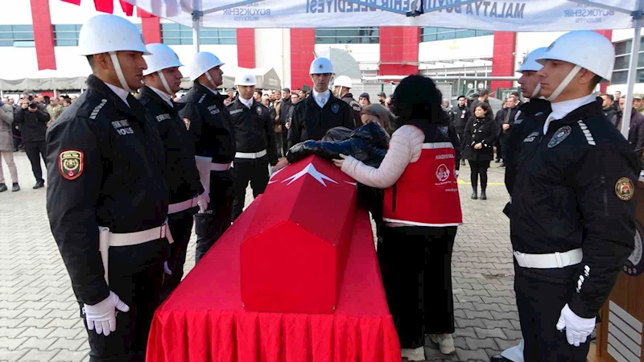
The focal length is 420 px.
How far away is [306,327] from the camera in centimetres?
160

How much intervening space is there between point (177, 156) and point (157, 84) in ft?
2.09

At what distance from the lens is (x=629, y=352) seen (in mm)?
2318

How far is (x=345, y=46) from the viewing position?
82.7 feet

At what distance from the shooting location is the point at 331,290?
1.57 meters

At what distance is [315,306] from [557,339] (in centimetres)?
107

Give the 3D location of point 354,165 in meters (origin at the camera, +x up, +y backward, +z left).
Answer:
(0.09, -2.53, -0.20)

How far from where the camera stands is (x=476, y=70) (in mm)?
23016

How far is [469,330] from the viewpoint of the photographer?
324 centimetres

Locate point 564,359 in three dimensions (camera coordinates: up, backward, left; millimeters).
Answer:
(-756, -1773, -1029)

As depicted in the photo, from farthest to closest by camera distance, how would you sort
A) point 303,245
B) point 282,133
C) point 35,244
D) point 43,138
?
1. point 282,133
2. point 43,138
3. point 35,244
4. point 303,245

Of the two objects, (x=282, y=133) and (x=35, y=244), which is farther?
(x=282, y=133)

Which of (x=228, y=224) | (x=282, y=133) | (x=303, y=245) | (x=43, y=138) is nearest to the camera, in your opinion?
(x=303, y=245)

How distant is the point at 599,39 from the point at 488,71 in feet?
74.1

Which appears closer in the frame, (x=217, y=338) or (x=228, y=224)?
(x=217, y=338)

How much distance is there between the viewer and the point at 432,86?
7.91 feet

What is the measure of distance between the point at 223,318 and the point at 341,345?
467mm

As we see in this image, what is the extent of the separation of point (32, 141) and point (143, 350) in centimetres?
809

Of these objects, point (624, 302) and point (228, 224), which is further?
point (228, 224)

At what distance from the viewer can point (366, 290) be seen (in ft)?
5.78

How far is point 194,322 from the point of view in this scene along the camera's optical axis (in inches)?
64.1

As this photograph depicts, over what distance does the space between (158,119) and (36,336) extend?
6.31 feet

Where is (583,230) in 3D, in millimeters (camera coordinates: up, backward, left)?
(-201, -1697, -1060)
